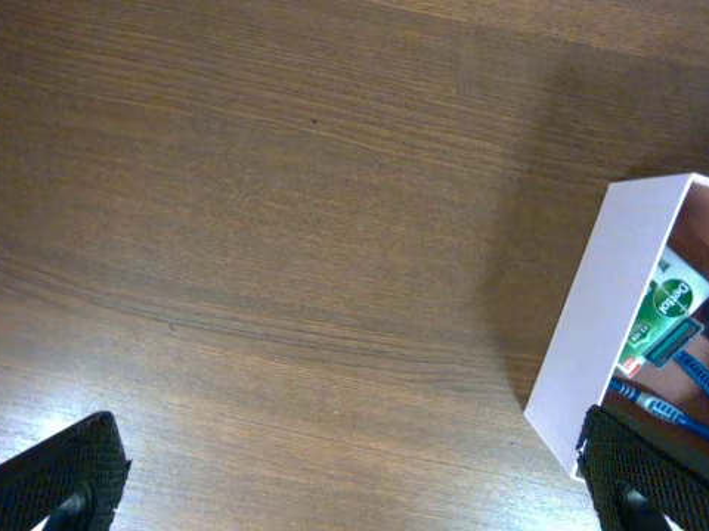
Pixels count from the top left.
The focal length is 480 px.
Does the toothbrush at column 650, row 403 lie closer than 0.2 m to the tips of the claw? Return a boolean.
Answer: False
The green Dettol soap box at column 680, row 289: still ahead of the fingertips after they advance 0.4 m in the direction they face? Return a boolean.
Answer: False
Is the green Dettol soap box at column 680, row 289 left or right of the robot hand?
Answer: Right.
